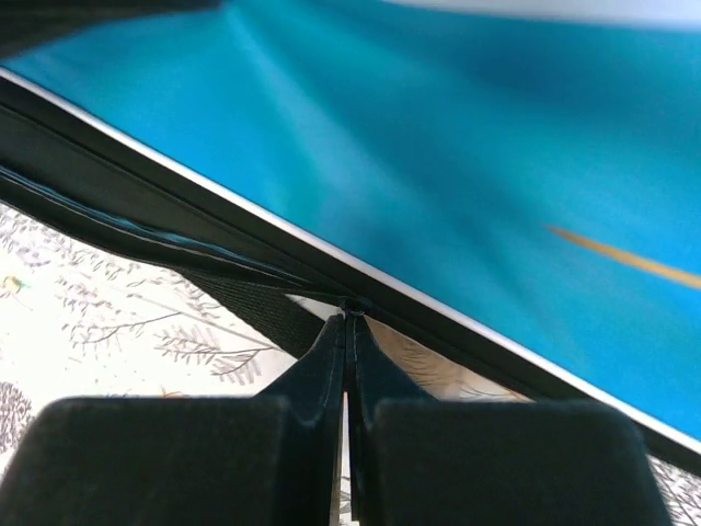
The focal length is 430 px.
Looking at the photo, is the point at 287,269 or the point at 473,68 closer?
the point at 473,68

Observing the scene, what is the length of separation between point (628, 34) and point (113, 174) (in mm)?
156

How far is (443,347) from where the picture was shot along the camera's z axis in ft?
0.478

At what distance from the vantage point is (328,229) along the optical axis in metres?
0.135

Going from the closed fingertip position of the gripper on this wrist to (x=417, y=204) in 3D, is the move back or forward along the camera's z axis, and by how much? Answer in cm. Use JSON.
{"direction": "back", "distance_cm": 2.4}

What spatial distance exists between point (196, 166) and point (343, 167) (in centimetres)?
5.0

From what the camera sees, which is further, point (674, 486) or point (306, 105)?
point (674, 486)

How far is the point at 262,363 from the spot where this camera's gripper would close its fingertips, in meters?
0.043

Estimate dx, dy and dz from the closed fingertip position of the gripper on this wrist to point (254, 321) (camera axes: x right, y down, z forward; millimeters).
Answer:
(-35, 1, 11)

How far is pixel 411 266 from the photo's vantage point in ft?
0.438

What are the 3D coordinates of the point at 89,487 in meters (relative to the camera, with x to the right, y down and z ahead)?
(-0.018, 0.015, 0.030)

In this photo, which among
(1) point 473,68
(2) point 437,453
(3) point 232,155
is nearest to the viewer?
(2) point 437,453

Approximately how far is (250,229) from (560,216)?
0.095m

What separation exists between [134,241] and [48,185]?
1.51 inches

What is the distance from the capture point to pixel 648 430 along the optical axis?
137mm

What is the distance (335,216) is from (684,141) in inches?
3.58

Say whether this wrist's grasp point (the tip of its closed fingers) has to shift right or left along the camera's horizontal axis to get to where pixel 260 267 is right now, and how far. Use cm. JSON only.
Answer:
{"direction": "left", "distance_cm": 2.9}

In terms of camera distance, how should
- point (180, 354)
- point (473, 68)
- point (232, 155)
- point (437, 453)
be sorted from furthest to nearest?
1. point (180, 354)
2. point (232, 155)
3. point (473, 68)
4. point (437, 453)

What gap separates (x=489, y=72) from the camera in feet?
0.354

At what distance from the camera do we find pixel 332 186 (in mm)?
129

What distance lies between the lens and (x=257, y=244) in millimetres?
146

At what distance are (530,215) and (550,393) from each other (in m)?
0.063

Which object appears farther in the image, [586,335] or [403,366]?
[403,366]

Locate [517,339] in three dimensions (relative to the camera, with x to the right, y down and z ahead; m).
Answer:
(0.053, 0.022, 0.135)

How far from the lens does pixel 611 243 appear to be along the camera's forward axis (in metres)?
0.116

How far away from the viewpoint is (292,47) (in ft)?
0.382

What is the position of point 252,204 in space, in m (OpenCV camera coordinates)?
(-0.032, -0.021, 0.141)
